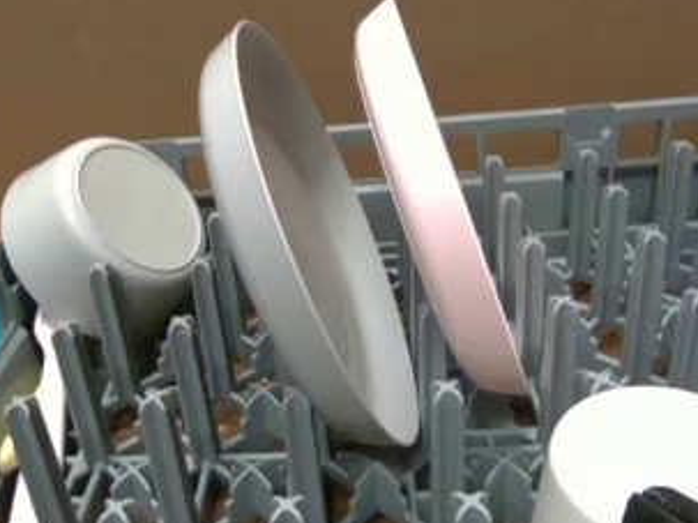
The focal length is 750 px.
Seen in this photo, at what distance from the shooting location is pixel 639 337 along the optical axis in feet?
1.251

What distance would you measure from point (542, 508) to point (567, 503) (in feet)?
0.052

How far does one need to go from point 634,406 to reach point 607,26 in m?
0.411

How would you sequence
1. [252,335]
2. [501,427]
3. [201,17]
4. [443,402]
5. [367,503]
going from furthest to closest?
[201,17]
[252,335]
[501,427]
[367,503]
[443,402]

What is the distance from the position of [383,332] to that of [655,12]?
33.1 cm

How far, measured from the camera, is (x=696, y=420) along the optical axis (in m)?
0.207

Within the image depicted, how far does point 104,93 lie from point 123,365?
31.8 cm

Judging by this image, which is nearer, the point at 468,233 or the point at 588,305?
the point at 468,233

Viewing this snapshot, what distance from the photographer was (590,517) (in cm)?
18.9

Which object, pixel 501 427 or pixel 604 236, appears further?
pixel 604 236

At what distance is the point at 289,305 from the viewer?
0.240 meters

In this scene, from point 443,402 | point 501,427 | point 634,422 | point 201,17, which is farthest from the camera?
point 201,17

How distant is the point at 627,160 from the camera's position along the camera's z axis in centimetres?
50.2

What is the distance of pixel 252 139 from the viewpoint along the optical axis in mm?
238

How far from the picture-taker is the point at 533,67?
1.871 ft

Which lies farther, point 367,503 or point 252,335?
point 252,335

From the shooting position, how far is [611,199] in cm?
43.6

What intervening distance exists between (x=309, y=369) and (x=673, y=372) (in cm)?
17.4

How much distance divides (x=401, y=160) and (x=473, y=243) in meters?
0.040

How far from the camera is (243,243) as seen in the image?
0.237 m

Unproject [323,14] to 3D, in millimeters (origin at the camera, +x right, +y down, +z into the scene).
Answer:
(-20, -187, 565)

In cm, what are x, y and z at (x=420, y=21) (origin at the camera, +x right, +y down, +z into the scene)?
(5.2, -17.8, 56.2)

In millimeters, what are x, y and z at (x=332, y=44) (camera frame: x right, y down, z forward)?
(-14, -167, 576)
